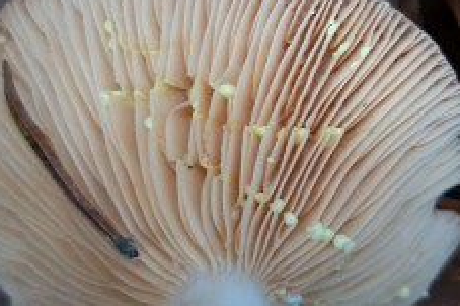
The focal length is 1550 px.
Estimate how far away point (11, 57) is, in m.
0.25
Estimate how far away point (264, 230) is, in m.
0.26
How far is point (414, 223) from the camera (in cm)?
26.5
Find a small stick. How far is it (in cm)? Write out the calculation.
Pixel: (59, 169)
Edge pixels: (3, 63), (126, 258)
Span in pixels = sqrt((126 - 3)**2 + (258 - 63)**2) = 231 px
Physical span ~ 3.7 cm
Depth = focal length * physical span / span in pixels = 1550 * 3.7 / 231 = 24.8 cm
